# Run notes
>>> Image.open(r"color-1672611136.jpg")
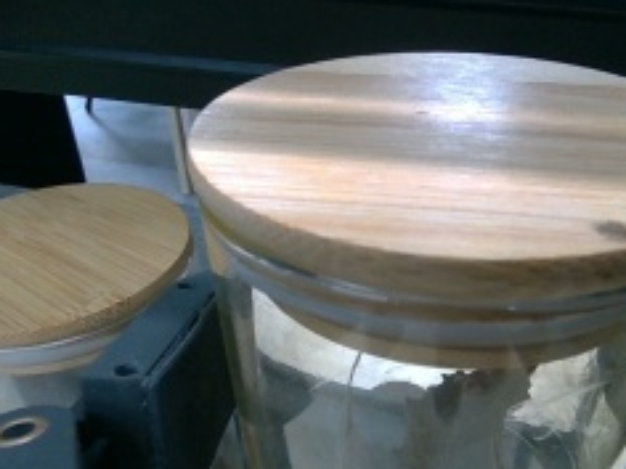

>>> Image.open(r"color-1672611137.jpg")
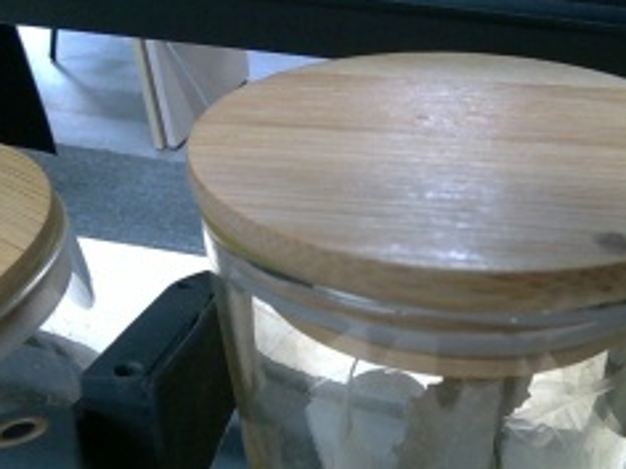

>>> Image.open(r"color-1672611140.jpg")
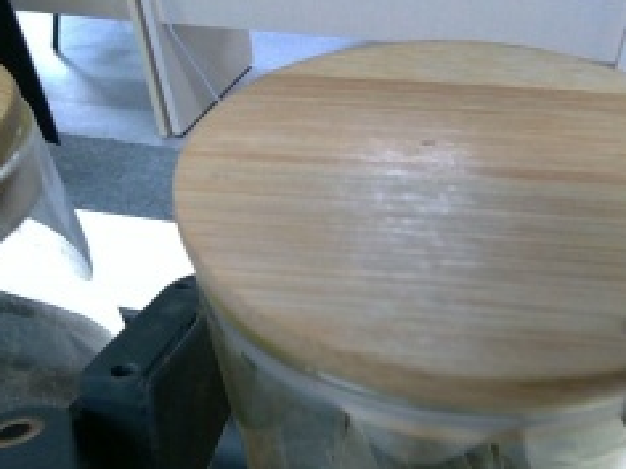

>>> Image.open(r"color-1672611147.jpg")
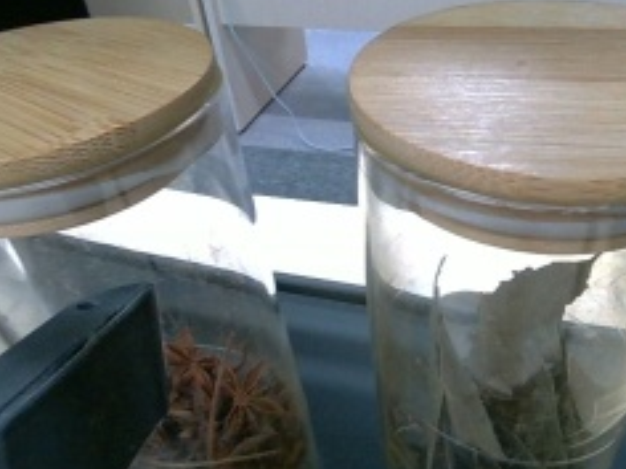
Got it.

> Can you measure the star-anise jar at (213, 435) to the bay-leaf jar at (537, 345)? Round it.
Best guess: 9 centimeters.
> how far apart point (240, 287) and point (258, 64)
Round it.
About 177 centimeters, straight-line.
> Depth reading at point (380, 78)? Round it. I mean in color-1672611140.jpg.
Roughly 7 centimeters.
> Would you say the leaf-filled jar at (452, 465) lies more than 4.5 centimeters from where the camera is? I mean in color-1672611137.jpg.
Yes
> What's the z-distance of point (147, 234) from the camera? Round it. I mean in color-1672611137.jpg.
Maybe 145 centimeters.
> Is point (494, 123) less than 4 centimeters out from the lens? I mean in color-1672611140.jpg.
No
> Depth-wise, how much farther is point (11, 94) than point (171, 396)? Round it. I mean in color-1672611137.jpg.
It's 121 centimeters farther away.
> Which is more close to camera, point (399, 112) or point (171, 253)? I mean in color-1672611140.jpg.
Looks like point (399, 112).
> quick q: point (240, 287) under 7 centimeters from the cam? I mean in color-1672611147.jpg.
No
